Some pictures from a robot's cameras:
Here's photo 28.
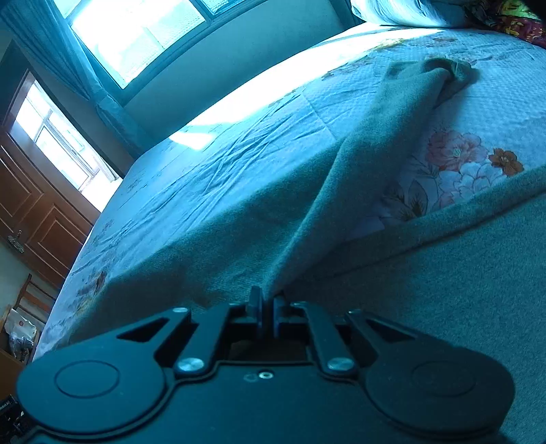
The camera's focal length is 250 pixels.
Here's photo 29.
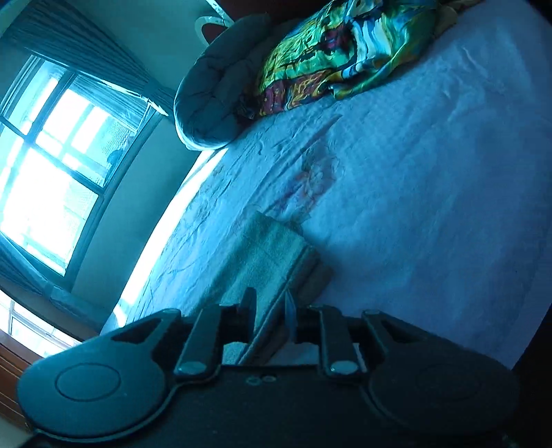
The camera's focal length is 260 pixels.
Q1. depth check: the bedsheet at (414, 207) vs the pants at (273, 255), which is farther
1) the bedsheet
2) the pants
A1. 2) the pants

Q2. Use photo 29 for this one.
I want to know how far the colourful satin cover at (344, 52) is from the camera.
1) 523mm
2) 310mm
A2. 2) 310mm

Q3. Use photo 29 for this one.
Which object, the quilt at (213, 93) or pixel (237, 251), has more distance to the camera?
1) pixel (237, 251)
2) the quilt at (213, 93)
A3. 2) the quilt at (213, 93)

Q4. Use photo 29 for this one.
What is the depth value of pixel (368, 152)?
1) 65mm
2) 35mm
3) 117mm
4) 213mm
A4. 4) 213mm

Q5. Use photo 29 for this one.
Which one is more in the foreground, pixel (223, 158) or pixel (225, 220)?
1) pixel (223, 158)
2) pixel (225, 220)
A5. 2) pixel (225, 220)

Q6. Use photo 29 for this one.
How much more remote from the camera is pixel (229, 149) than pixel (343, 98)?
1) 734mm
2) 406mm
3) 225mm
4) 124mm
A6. 2) 406mm

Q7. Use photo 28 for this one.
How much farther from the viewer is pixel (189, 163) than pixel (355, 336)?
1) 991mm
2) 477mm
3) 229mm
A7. 2) 477mm

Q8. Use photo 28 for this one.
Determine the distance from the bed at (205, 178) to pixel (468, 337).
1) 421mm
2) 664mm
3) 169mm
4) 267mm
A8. 1) 421mm

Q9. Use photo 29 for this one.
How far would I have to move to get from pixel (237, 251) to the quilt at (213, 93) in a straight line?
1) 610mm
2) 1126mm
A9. 1) 610mm

